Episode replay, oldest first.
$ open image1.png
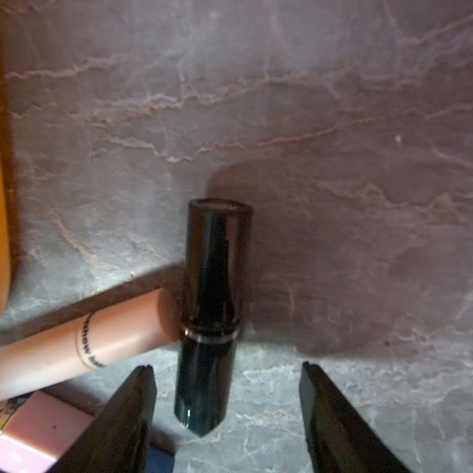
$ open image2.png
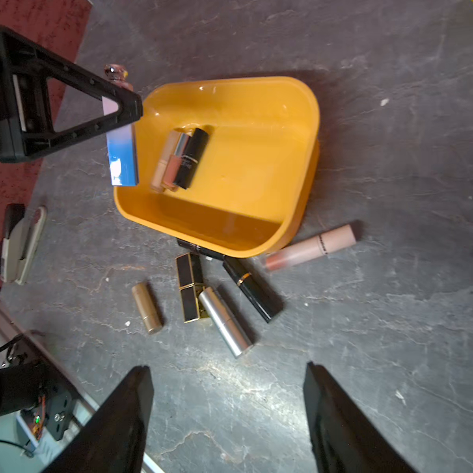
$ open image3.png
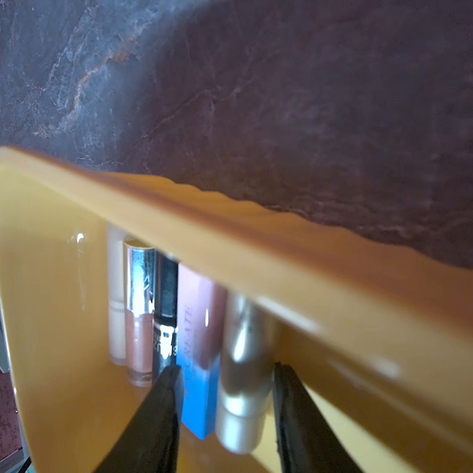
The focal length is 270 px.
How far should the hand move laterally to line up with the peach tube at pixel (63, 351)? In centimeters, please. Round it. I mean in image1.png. Left 6 cm
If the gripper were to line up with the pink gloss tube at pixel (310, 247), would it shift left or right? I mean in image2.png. Right
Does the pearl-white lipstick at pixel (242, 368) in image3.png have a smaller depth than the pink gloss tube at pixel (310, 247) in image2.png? Yes
